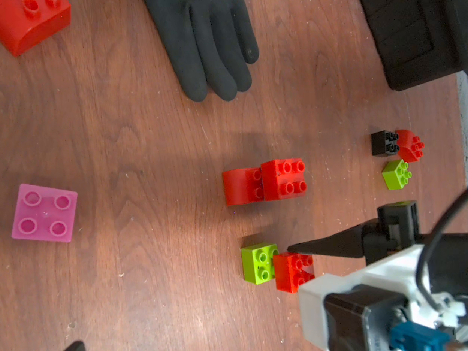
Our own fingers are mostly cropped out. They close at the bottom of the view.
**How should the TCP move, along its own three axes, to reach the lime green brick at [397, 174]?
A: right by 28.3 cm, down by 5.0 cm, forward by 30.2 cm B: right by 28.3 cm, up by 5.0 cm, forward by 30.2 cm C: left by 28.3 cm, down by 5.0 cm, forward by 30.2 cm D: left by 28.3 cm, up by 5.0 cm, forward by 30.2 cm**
A

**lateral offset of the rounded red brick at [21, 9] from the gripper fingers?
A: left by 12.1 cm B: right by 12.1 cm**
A

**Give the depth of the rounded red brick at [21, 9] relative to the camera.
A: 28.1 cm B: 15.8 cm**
B

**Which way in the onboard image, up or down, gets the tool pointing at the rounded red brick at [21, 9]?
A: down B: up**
B

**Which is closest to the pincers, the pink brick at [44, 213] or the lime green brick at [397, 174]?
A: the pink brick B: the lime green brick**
A

